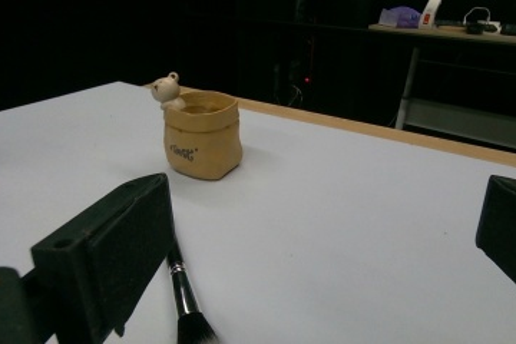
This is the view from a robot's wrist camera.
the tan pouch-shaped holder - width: 78 millimeters
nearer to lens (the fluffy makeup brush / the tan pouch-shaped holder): the fluffy makeup brush
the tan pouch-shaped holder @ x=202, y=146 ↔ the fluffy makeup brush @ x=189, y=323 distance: 178 millimeters
